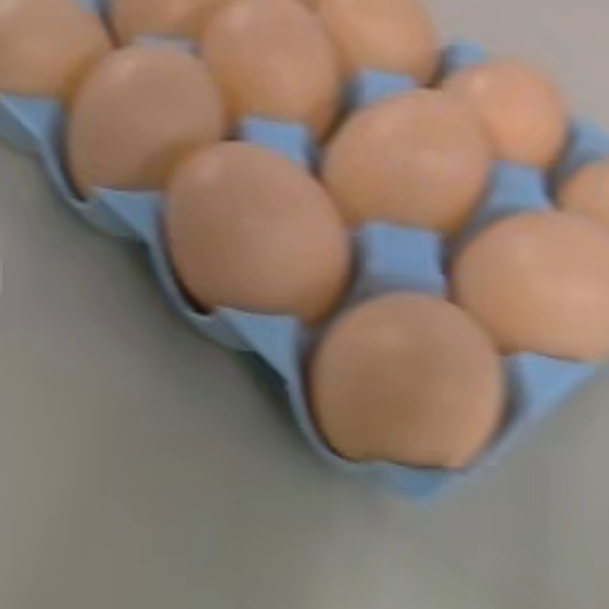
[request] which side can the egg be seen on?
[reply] Right
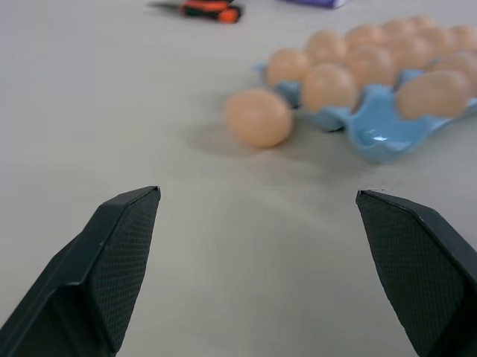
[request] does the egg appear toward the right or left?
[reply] Right
